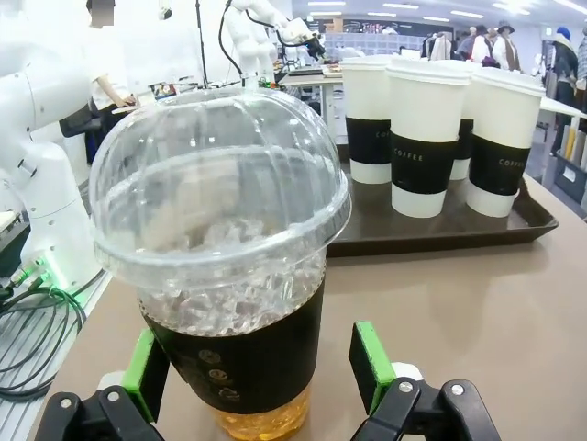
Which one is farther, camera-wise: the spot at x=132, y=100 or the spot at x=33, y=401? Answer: The spot at x=132, y=100.
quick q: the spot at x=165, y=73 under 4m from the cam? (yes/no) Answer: Yes.
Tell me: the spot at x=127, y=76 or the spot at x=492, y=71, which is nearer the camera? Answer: The spot at x=492, y=71.
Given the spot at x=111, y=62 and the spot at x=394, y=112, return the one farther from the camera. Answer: The spot at x=111, y=62.
